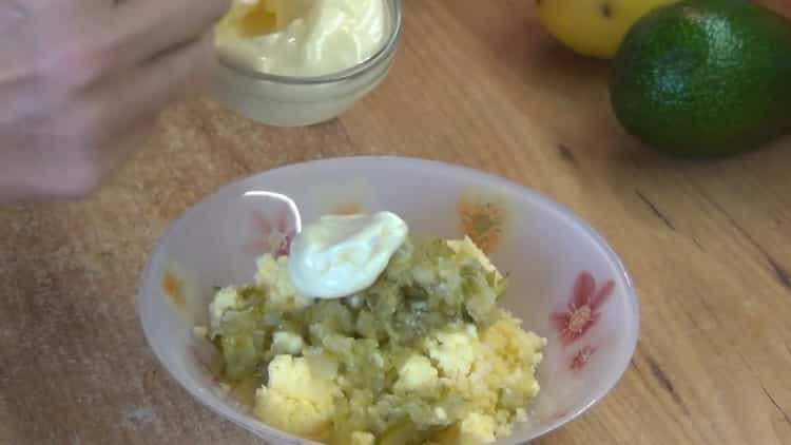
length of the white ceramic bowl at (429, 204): 18.7 cm.
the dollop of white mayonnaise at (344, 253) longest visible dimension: 4.6 cm.
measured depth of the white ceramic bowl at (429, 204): 69.3 cm.
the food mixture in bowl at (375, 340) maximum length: 12.4 cm.
